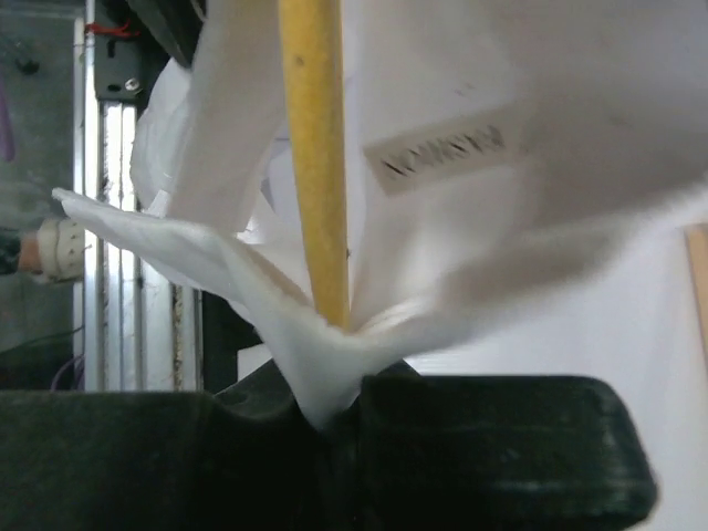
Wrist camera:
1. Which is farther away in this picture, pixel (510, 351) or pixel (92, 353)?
Pixel (510, 351), it's more distant.
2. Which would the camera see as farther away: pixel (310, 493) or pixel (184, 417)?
Probably pixel (310, 493).
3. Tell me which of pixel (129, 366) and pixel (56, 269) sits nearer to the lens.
Pixel (129, 366) is nearer the lens.
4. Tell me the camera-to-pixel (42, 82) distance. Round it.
40 in, roughly.
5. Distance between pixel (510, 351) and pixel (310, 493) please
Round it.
Around 16 in, point to point.
